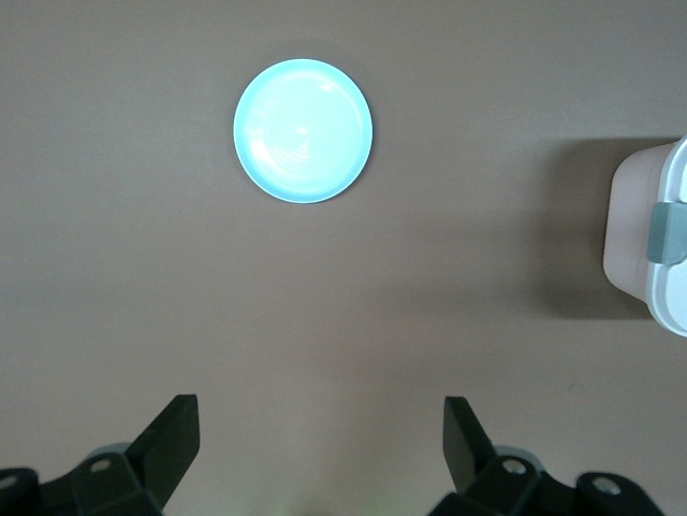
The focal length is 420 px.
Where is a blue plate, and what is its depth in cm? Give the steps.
Pixel: (302, 120)
Endpoints: (303, 59), (303, 202)
Apparent size = 202 − 59 = 143 px
Physical size ≈ 18.6 cm
Depth = focal length × physical size / apparent size = 420 × 18.6 / 143 = 54.6 cm
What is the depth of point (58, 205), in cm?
59.4
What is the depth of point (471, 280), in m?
0.61
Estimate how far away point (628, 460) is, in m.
0.66
